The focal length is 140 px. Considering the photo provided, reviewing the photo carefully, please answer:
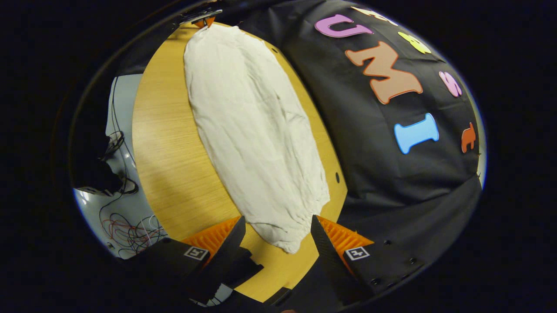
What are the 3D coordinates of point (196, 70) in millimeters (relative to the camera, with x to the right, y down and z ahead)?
(-133, -163, 149)

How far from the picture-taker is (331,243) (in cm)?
8.5

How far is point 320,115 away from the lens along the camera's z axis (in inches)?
27.41

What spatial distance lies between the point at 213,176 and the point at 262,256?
157mm

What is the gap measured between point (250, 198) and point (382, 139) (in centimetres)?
64.5

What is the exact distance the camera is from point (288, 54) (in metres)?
0.715

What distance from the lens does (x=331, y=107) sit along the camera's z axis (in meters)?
0.630

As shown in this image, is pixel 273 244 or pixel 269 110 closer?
pixel 273 244

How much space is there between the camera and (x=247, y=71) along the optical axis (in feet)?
0.897

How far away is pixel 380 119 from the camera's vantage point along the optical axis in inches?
19.63

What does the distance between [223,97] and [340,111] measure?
594 mm

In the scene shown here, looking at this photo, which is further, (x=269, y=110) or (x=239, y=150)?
(x=269, y=110)

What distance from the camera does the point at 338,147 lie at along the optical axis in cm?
68.5

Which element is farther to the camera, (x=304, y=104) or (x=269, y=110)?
(x=304, y=104)

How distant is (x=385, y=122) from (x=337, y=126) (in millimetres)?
252

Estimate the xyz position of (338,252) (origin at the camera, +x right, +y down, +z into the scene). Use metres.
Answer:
(0.042, 0.074, 0.070)

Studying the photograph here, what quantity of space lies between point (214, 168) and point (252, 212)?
0.084m

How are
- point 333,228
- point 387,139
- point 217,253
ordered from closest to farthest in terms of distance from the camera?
point 217,253
point 333,228
point 387,139

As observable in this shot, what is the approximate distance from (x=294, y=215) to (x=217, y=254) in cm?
19.2

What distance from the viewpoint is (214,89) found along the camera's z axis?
0.593 feet

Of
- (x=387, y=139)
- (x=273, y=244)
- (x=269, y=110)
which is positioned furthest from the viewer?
(x=387, y=139)

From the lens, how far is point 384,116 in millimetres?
487

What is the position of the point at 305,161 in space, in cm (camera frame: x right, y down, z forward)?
(6.8, 0.3, 35.8)
